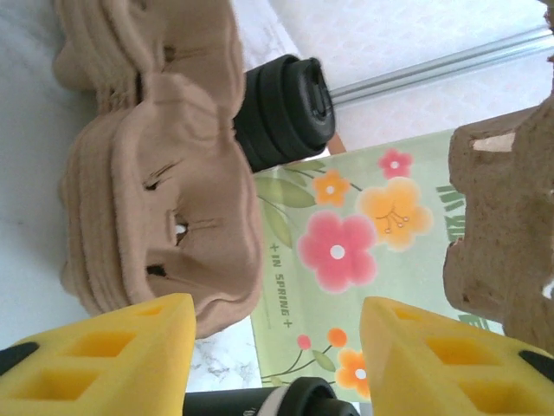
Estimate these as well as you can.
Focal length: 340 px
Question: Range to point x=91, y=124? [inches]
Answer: approx. 5.6 inches

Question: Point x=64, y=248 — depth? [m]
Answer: approx. 0.167 meters

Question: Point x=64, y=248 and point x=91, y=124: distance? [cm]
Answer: approx. 6.6 centimeters

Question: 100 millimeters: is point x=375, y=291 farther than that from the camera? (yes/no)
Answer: yes

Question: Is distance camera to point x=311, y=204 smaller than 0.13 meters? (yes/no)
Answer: no

